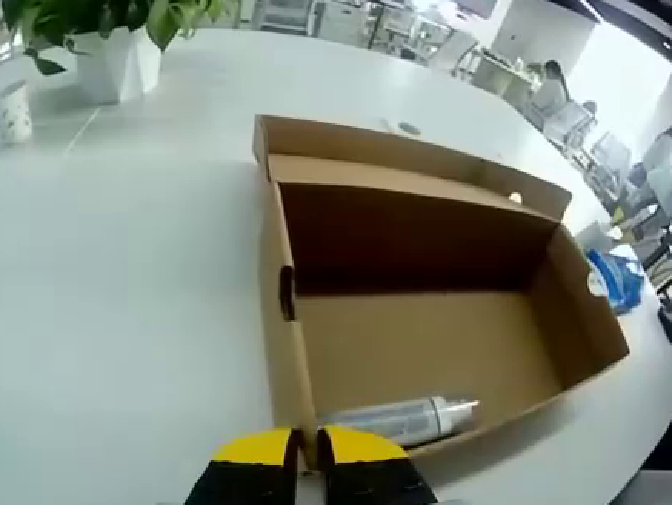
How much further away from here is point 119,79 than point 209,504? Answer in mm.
About 294 millimetres

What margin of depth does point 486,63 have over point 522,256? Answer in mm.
About 3096 millimetres

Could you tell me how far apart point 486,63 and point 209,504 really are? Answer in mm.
About 4665 millimetres

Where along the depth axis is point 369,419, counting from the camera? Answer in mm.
About 167 millimetres

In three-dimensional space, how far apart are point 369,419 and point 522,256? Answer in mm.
About 238 millimetres

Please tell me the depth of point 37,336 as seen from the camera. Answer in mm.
About 157 millimetres

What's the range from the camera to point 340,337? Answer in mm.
About 229 millimetres

